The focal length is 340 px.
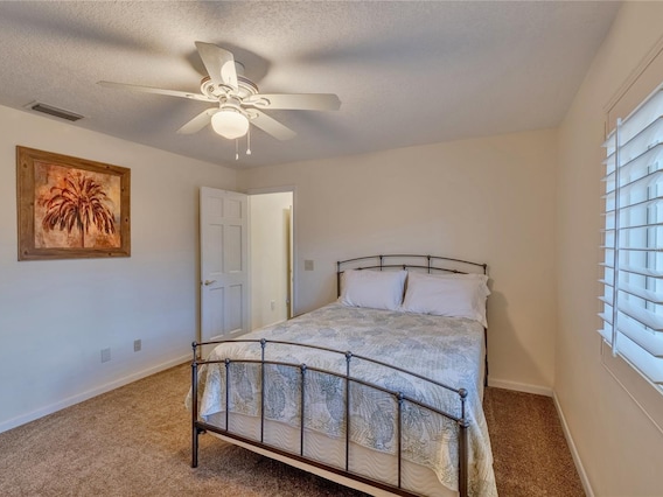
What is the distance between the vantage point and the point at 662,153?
3.83ft

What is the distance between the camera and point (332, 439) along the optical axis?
172 centimetres

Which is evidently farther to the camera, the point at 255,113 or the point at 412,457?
the point at 255,113

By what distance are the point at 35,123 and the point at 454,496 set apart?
366 centimetres

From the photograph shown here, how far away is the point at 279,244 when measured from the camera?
5.49 meters

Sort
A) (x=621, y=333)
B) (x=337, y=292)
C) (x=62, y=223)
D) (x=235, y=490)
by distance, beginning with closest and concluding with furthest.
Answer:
(x=621, y=333)
(x=235, y=490)
(x=62, y=223)
(x=337, y=292)

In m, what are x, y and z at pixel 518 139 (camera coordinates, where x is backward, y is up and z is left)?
(-3.14, 0.99, -1.70)

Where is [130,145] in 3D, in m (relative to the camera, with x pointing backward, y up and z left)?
(-3.25, 1.02, 1.98)

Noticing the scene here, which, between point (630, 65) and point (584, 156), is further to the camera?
point (584, 156)

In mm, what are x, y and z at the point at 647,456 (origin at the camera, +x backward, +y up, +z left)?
(-1209, -719, -1087)

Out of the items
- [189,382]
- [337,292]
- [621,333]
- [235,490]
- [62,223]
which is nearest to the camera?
[621,333]

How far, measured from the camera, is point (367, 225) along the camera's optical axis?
3800 millimetres

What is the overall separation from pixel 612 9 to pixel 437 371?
1778 millimetres

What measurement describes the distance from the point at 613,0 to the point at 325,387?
84.0 inches

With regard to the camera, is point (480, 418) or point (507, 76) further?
point (507, 76)

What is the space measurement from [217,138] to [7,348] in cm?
235

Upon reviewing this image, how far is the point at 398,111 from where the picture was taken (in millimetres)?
2604

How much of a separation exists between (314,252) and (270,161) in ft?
4.11

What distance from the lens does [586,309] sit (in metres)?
1.98

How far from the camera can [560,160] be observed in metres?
2.83

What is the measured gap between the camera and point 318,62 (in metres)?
1.89

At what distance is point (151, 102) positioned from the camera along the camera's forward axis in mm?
2382

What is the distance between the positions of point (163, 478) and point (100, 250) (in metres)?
2.03
